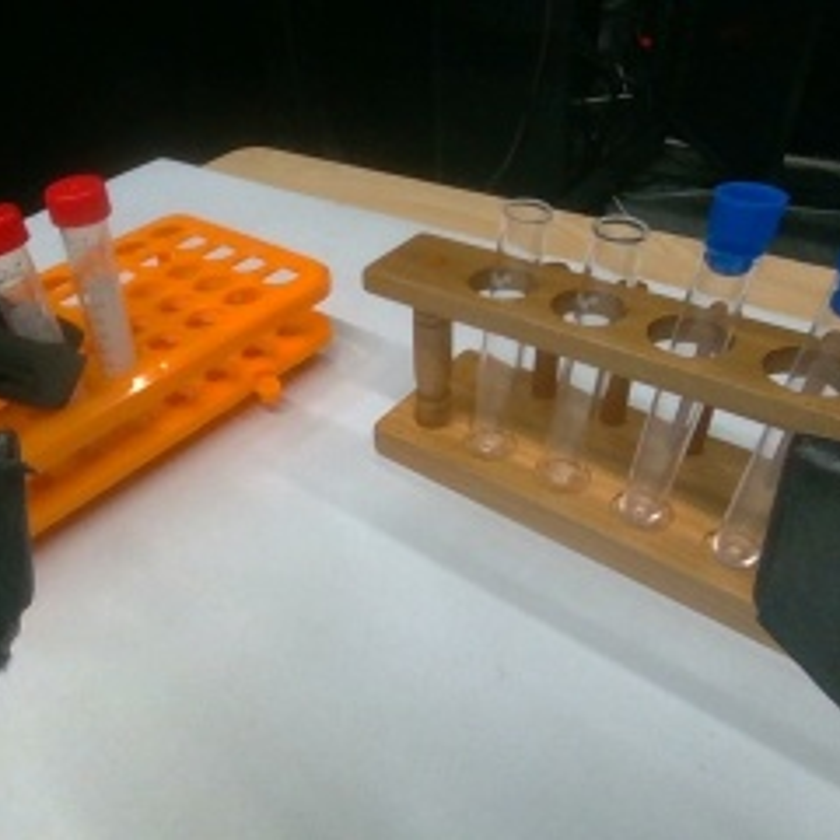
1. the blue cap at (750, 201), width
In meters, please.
About 0.015 meters, judging by the image.
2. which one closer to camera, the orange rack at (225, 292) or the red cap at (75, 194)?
Pretty sure it's the red cap.
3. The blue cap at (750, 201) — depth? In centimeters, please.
18.5 centimeters from the camera.
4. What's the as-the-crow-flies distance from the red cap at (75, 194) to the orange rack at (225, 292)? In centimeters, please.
Somewhere around 9.8 centimeters.
